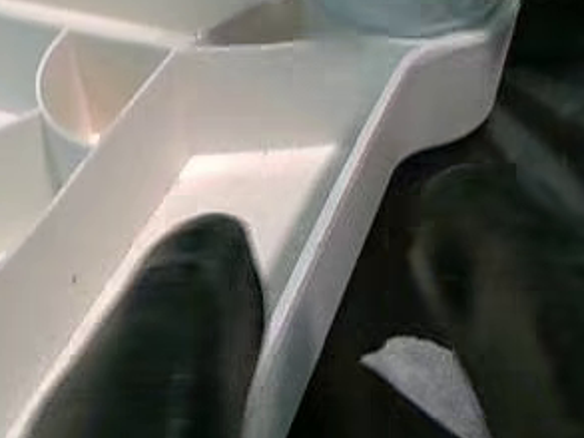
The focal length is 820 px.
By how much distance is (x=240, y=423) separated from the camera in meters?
0.074

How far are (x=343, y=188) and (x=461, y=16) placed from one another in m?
0.060

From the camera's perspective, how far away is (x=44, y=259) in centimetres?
14.3

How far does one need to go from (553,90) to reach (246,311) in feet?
0.527

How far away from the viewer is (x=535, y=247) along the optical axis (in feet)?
0.256

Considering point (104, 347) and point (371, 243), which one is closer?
point (104, 347)

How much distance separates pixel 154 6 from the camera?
218 millimetres

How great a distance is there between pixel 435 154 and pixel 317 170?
0.035 meters

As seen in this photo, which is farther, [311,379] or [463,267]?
[311,379]

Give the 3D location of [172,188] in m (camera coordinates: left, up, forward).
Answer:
(0.027, 0.007, 0.183)

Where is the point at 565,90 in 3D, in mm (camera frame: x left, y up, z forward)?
(-74, 35, 221)

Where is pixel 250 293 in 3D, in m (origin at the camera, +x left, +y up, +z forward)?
(0.005, -0.008, 0.091)

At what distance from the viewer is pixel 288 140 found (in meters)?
0.191

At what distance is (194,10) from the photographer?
21.4 cm

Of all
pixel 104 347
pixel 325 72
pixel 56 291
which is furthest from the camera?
pixel 325 72

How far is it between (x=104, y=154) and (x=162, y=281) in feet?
0.266

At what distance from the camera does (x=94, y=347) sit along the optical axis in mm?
73

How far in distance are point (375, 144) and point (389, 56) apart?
0.028m

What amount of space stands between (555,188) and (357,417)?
79mm

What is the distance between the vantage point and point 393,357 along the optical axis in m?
0.166

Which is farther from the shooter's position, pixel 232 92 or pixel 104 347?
pixel 232 92

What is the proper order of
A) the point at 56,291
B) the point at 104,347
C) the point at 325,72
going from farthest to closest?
1. the point at 325,72
2. the point at 56,291
3. the point at 104,347

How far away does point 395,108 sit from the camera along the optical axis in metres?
0.177
